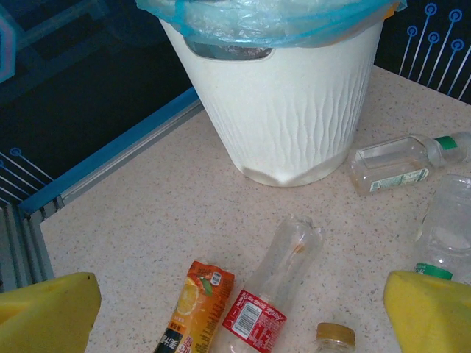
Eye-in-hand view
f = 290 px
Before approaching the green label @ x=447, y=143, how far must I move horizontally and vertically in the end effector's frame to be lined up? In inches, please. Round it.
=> It's 11 inches right and 2 inches down.
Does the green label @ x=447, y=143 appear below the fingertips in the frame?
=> No.
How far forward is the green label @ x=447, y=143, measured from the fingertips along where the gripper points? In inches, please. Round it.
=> Still 12 inches.
